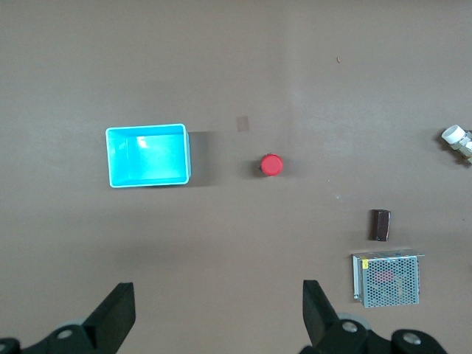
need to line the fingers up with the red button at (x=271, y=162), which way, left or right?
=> right
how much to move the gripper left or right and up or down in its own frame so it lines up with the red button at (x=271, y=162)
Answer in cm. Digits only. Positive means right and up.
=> 6.8, 6.3
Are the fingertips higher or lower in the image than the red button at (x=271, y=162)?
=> lower
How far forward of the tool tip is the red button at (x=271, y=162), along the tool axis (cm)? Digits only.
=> 35.4
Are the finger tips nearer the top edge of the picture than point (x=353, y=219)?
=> no
